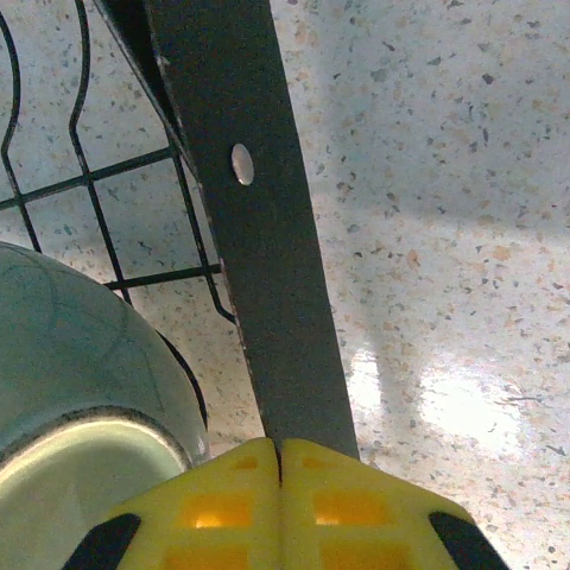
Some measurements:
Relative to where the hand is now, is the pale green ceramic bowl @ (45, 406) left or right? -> left
